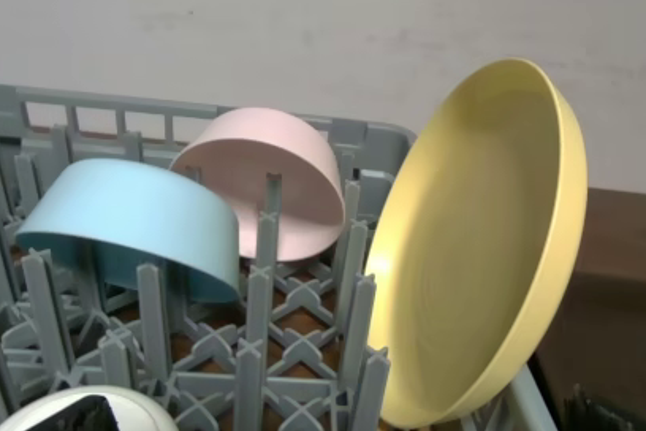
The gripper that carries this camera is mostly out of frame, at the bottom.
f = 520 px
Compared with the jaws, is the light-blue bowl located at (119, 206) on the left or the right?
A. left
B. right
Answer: A
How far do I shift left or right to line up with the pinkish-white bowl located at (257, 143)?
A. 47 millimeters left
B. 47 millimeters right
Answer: A
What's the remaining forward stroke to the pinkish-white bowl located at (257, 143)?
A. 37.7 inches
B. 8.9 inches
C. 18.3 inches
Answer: B
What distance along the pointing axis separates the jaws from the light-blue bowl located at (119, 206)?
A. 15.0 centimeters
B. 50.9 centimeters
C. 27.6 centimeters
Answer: A
